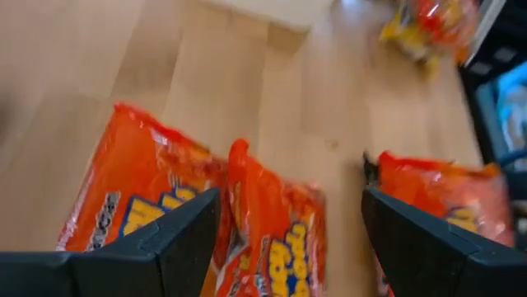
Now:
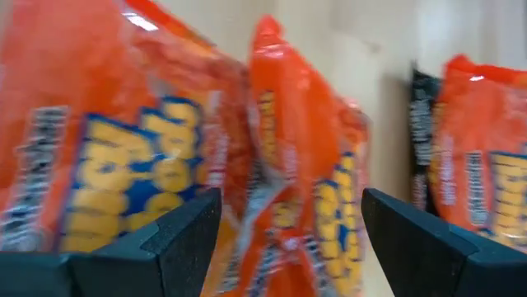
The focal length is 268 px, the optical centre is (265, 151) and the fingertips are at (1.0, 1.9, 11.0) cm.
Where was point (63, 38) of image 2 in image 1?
[124, 153]
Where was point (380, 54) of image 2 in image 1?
[338, 148]
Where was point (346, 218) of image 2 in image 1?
[297, 268]
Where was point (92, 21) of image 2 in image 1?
[139, 143]
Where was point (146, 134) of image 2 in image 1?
[164, 208]
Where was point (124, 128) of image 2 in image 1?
[151, 205]
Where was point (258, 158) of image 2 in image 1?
[233, 226]
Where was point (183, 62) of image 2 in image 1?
[189, 164]
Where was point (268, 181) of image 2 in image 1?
[237, 241]
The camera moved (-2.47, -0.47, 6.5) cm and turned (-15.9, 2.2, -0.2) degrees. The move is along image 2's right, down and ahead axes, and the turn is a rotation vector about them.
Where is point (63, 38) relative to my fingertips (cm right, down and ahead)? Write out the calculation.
Same point in image 1: (124, 153)
Lens distortion: small
Without the rotation = (124, 153) rotated by (15.9, -2.2, 0.2) degrees = (105, 75)
Shift in x = 105 - 63 = 42 px
Pixels from centre = 105 - 265 = -160 px
Depth = (focal length * move right - pixels from centre * move ahead) / shift = (268 * (-2.47) - (-160) * 6.5) / 42 = (-661.96 - (-1040)) / 42 = 378.04 / 42 = 9.0 cm
Right of the camera = (x - centre x) * depth / focal length = (63 - 265) * 9.0 / 268 = -6.8 cm
Down from the camera = (y - centre y) * depth / focal length = (38 - 151) * 9.0 / 268 = -3.8 cm
Offset = (right, down, depth) - fingertips = (-6.8, -3.8, 9.0) - (1.0, 1.9, 11.0) = (-7.8, -5.7, -2.0) cm
Would the fingertips close on that exact spot? no
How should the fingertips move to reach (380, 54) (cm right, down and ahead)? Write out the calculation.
Same point in image 1: (338, 148)
Lens distortion: small
Without the rotation = (338, 148) rotated by (15.9, -2.2, 0.2) degrees = (330, 72)
Shift in x = 330 - 380 = -50 px
Pixels from centre = 330 - 265 = 65 px
Depth = (focal length * move right - pixels from centre * move ahead) / shift = (268 * (-2.47) - 65 * 6.5) / (-50) = (-661.96 - 422.5) / (-50) = -1084.46 / (-50) = 21.7 cm
Right of the camera = (x - centre x) * depth / focal length = (380 - 265) * 21.7 / 268 = 9.3 cm
Down from the camera = (y - centre y) * depth / focal length = (54 - 151) * 21.7 / 268 = -7.9 cm
Offset = (right, down, depth) - fingertips = (9.3, -7.9, 21.7) - (1.0, 1.9, 11.0) = (8.3, -9.8, 10.7) cm
Would the fingertips close on that exact spot? no
